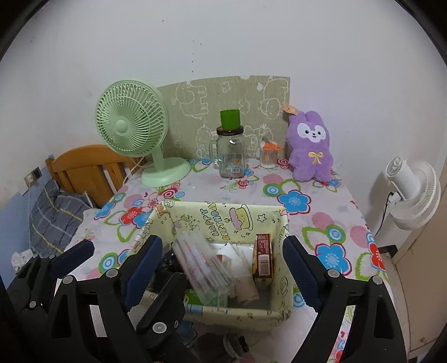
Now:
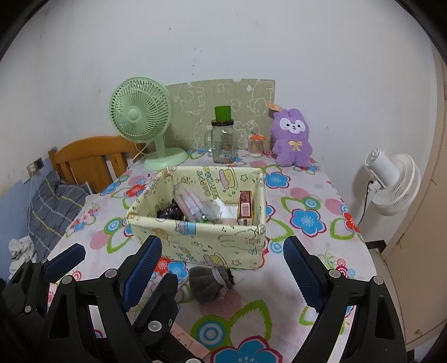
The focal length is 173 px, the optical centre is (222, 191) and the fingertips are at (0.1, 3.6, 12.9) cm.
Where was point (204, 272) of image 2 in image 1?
[214, 343]
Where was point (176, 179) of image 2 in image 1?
[175, 217]
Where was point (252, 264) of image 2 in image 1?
[269, 326]
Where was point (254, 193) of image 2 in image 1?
[274, 238]
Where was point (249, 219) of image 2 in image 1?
[269, 279]
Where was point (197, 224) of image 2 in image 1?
[203, 308]
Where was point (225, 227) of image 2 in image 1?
[240, 316]
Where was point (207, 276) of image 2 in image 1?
[217, 348]
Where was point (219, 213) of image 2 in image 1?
[230, 275]
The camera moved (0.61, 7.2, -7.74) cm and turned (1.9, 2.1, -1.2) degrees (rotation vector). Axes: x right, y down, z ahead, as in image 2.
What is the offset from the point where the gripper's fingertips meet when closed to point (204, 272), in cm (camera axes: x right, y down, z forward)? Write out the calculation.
Match in image 1: (214, 343)
Lens distortion: too large to triangulate
Estimated depth ≈ 21.1 cm
Right of the camera ≈ -2.3 cm
Down from the camera ≈ 10.8 cm
From the fingertips = (right, down, depth) - fingertips = (-2.3, 10.8, 21.1) - (0.1, 3.6, 12.9) = (-2.4, 7.2, 8.2) cm
Between the fingers? no
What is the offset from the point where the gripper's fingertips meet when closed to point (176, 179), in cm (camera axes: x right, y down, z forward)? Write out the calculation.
Match in image 1: (175, 217)
Lens distortion: small
Corrected for the turn = (175, 217) rotated by (-1.9, -2.1, 1.2) degrees = (167, 222)
Parallax in y = 222 - 179 = 43 px
Pixels from centre = 222 - 191 = 31 px
Depth = (focal length × move down - pixels from centre × move ahead) / parallax = (173 × 7.2 - 31 × (-7.74)) / 43 = (1245.6 - (-239.94)) / 43 = 1485.54 / 43 = 34.5 cm
Right of the camera ≈ -9.3 cm
Down from the camera ≈ -2.4 cm
From the fingertips = (right, down, depth) - fingertips = (-9.3, -2.4, 34.5) - (0.1, 3.6, 12.9) = (-9.4, -6.0, 21.6) cm
Between the fingers? no
